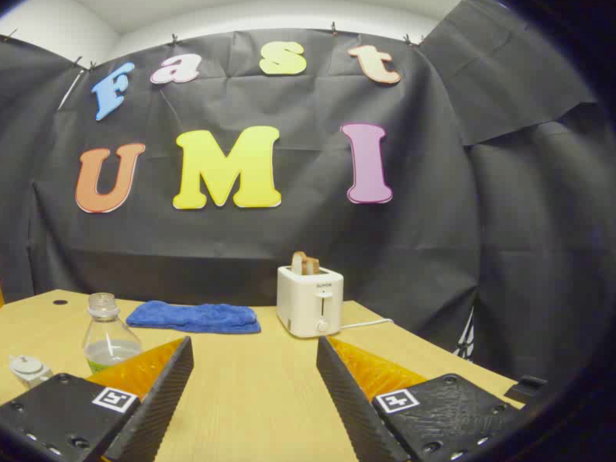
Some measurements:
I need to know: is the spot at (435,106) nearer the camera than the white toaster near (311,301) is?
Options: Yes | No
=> No
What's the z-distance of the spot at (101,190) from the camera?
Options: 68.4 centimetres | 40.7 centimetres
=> 68.4 centimetres
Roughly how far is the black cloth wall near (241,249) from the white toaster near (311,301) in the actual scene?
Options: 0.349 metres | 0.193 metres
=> 0.349 metres
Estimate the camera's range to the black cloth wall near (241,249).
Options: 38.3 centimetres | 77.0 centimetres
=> 77.0 centimetres
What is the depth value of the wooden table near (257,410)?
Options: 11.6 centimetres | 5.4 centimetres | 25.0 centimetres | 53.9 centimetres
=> 25.0 centimetres
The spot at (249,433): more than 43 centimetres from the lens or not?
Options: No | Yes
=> No
